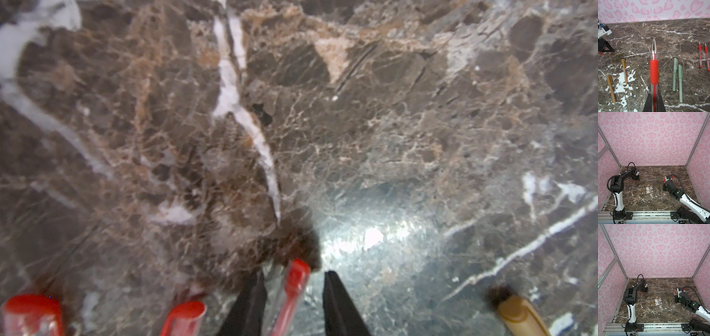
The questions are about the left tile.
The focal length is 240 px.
Measure the gap from the fingertips to the red cap at <294, 289>.
4 mm
